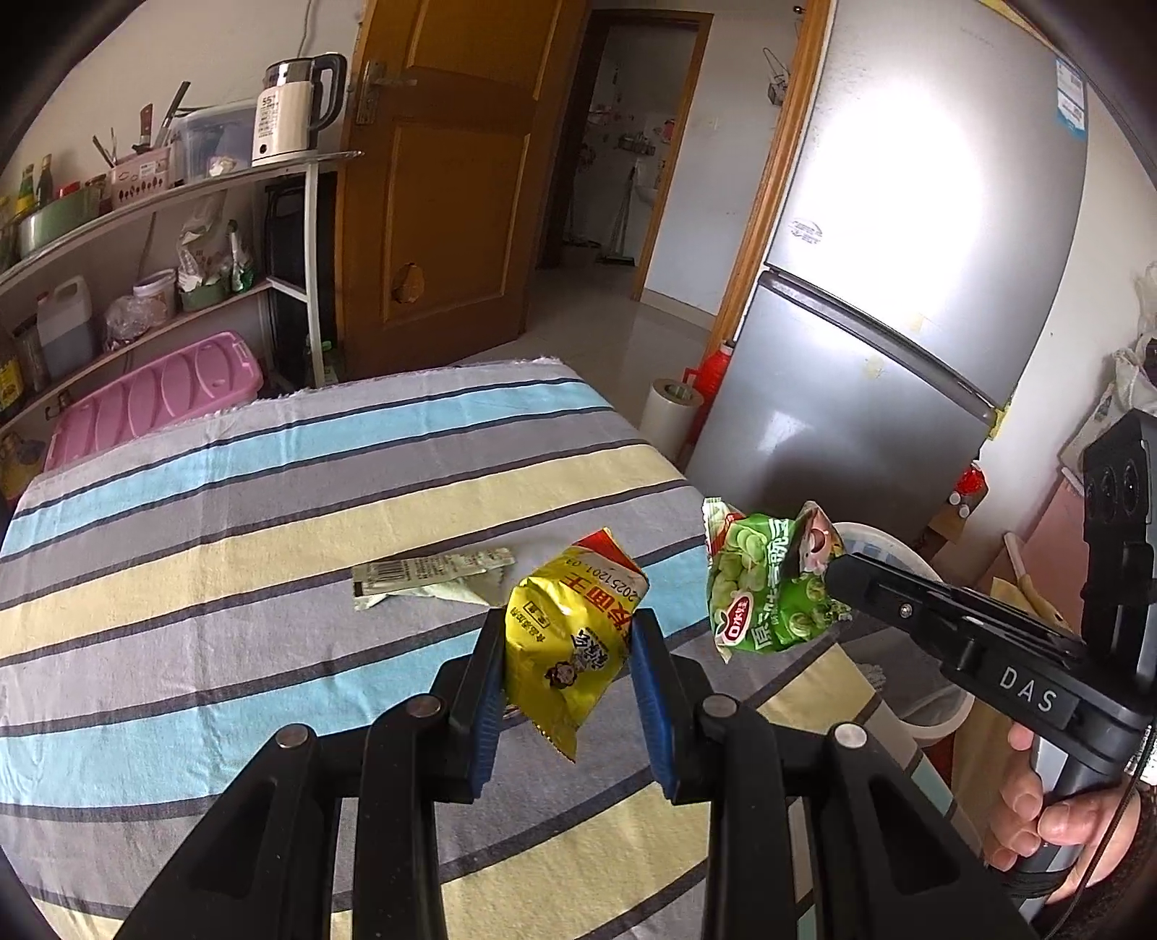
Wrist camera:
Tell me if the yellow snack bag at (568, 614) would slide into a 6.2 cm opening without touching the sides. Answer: yep
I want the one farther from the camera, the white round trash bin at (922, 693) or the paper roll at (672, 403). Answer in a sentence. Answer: Of the two, the white round trash bin at (922, 693) and the paper roll at (672, 403), the farther is the paper roll.
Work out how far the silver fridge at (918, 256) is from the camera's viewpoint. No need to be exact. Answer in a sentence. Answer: The distance between the lens and the silver fridge at (918, 256) is 43 cm.
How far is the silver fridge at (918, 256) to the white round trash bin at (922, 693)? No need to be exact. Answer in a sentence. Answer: The silver fridge at (918, 256) and the white round trash bin at (922, 693) sit about 60 cm from each other.
